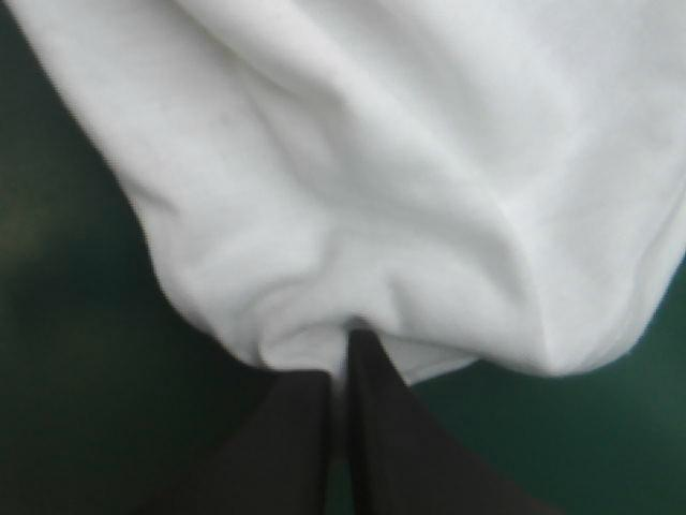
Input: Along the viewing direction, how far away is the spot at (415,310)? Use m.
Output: 0.110 meters
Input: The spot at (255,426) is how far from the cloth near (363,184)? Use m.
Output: 0.050 meters
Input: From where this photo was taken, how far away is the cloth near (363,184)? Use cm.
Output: 10.5 centimeters
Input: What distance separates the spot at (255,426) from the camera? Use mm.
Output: 79 millimeters
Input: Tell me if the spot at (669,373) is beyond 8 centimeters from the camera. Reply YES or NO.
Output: YES
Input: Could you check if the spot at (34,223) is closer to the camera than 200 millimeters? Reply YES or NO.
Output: YES
